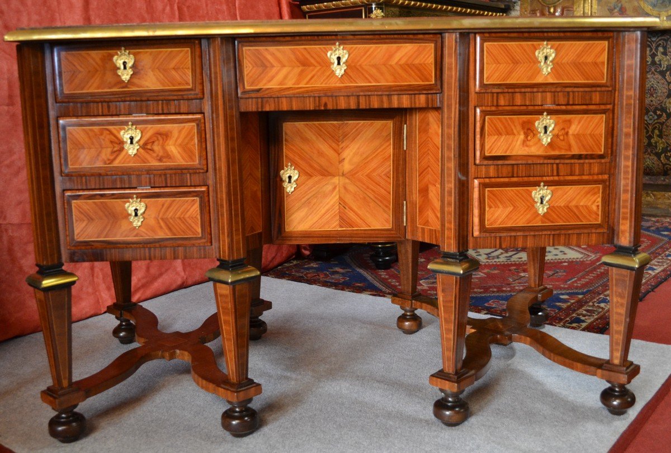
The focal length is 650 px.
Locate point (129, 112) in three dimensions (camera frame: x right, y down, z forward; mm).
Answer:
(-525, -290, 1663)

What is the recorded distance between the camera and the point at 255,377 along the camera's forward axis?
6.86 ft

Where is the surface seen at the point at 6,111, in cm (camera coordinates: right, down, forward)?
(-124, -43, 245)

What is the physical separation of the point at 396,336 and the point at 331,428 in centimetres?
75

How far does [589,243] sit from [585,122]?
32 centimetres

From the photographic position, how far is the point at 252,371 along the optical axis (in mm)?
2150

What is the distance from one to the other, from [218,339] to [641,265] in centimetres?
151

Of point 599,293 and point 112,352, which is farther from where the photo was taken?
point 599,293

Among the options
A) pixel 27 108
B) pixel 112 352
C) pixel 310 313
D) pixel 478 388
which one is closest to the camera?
pixel 27 108

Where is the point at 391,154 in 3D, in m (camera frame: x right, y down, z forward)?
(0.17, -0.22, 2.01)

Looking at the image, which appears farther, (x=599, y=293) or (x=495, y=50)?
(x=599, y=293)

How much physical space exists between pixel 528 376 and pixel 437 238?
563 mm

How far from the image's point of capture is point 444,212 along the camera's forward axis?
1.70 metres

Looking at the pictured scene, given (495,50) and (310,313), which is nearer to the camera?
(495,50)

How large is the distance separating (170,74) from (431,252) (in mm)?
2552

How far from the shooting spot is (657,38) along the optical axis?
18.0 feet

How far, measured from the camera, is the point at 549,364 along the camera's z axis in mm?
2154

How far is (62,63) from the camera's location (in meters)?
1.64

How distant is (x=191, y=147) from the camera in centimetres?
167

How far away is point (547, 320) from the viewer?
8.56ft

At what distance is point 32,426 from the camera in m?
1.82

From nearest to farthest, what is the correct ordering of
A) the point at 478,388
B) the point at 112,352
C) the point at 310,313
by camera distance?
1. the point at 478,388
2. the point at 112,352
3. the point at 310,313

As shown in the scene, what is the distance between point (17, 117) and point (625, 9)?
4.85 metres
